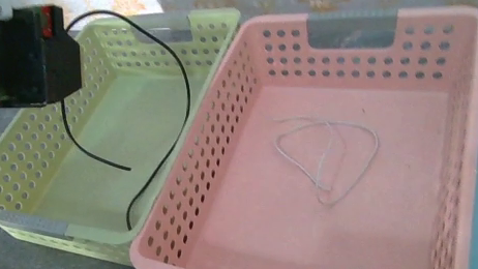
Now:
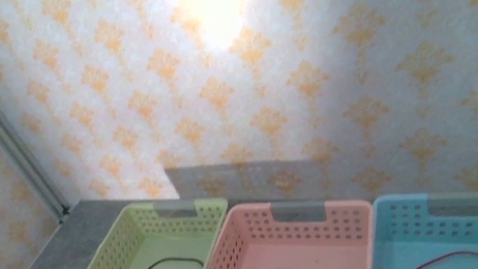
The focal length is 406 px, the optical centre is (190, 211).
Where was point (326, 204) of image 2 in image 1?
[400, 13]
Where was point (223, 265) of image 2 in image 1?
[227, 105]
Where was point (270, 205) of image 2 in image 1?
[307, 17]
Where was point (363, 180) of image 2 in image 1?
out of view
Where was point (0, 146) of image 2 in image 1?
out of view
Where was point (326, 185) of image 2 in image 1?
[386, 7]
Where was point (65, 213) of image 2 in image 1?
hidden
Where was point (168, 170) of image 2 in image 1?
out of view
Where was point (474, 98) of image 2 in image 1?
out of view
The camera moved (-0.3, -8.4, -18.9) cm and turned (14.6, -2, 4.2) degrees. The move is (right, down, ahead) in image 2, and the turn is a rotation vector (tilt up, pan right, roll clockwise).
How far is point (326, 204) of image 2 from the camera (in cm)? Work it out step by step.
Same point in image 1: (400, 13)
Lens distortion: small
With the camera's turn undone = (400, 13) rotated by (-14.6, 2, -4.2) degrees = (388, 113)
Shift in y = 113 - 204 = -91 px
Pixels from centre = 113 - 211 = -98 px
Depth = (focal length * move down - pixels from centre * move ahead) / shift = (406 * (-8.4) - (-98) * (-18.9)) / (-91) = (-3410.4 - 1852.2) / (-91) = -5262.6 / (-91) = 57.8 cm
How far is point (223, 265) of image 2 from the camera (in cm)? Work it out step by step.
Same point in image 1: (227, 105)
Lens distortion: small
With the camera's turn undone = (227, 105) rotated by (-14.6, 2, -4.2) degrees = (236, 208)
Shift in y = 208 - 265 = -57 px
Pixels from centre = 208 - 211 = -3 px
Depth = (focal length * move down - pixels from centre * move ahead) / shift = (406 * (-8.4) - (-3) * (-18.9)) / (-57) = (-3410.4 - 56.7) / (-57) = -3467.1 / (-57) = 60.8 cm
